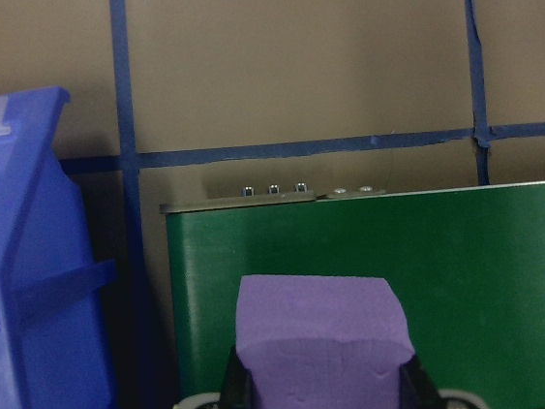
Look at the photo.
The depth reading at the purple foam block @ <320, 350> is 13 centimeters.
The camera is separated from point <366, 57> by 30 centimeters.
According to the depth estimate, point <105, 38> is 30 centimeters from the camera.
